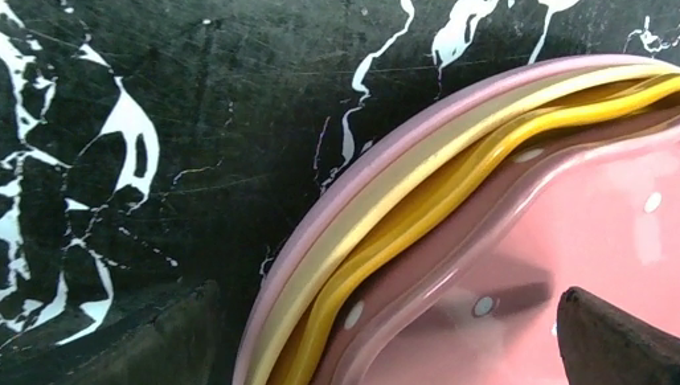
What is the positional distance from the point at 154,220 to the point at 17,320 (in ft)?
0.14

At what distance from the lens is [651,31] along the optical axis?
0.18 metres

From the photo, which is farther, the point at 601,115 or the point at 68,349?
the point at 601,115

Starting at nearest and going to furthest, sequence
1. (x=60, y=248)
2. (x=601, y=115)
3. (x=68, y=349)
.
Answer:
1. (x=68, y=349)
2. (x=601, y=115)
3. (x=60, y=248)

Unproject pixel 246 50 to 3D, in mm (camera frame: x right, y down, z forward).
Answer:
(-21, -33, 140)

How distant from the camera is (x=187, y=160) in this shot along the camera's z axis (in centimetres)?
14.7

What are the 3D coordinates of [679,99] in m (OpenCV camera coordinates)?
(0.082, -0.022, 0.131)

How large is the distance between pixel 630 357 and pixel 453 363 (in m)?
0.05

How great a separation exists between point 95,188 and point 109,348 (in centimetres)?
5.4

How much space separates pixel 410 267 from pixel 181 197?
6.8cm

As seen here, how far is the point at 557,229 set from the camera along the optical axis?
0.14 m

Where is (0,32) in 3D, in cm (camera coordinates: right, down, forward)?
(-6.6, -3.1, 12.1)

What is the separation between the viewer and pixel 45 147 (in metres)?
0.13

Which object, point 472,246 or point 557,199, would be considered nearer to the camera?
point 472,246

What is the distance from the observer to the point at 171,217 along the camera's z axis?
0.501 ft

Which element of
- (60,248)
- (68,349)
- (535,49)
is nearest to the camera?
(68,349)

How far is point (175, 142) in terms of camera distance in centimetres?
14.4

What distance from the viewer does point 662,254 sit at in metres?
0.16

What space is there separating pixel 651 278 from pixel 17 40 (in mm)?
176

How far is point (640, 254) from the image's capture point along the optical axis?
0.521ft

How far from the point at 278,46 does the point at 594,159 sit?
77 millimetres

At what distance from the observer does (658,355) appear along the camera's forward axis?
8.9 centimetres

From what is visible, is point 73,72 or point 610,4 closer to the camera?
point 73,72
